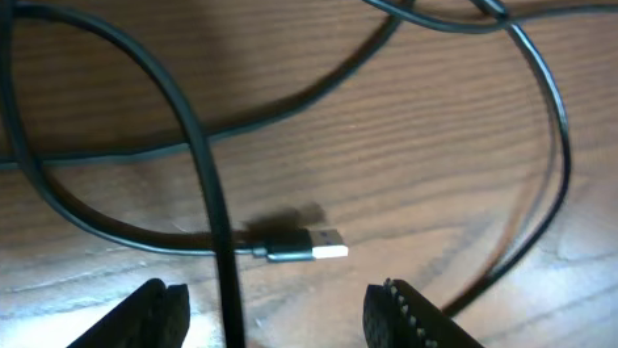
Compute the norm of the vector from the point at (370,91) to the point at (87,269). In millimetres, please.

130mm

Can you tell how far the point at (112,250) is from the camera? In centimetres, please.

14.1cm

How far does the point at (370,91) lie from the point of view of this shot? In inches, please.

7.3in

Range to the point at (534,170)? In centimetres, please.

23.9cm

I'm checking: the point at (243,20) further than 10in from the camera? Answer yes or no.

no

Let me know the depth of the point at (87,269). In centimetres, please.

13.8cm

